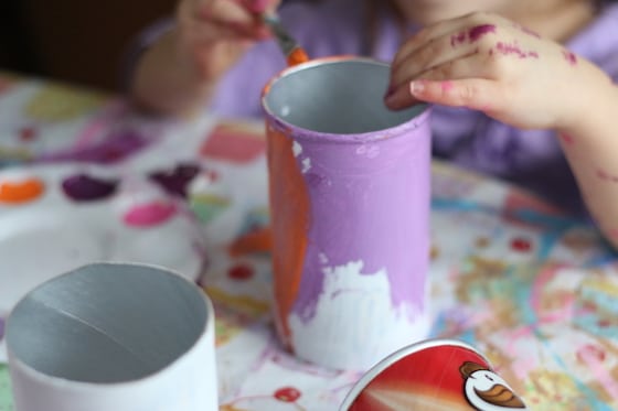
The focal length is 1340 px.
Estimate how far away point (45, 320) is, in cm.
52.6
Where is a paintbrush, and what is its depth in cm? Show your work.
Pixel: (285, 40)
Endpoints: (265, 13), (300, 62)
Apparent size = sqrt((300 - 265)^2 + (62 - 13)^2) = 60 px
True size ≈ 2.9 cm
Depth = focal length * true size / apparent size = 1340 * 2.9 / 60 = 64.8 cm
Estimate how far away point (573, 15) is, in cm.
82.4
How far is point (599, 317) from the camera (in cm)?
64.0
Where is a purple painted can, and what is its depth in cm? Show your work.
Pixel: (347, 214)
Endpoints: (336, 57), (358, 368)
Apparent size = sqrt((358 - 336)^2 + (368 - 57)^2) = 312 px
True size ≈ 13.7 cm
Depth = focal length * true size / apparent size = 1340 * 13.7 / 312 = 58.8 cm
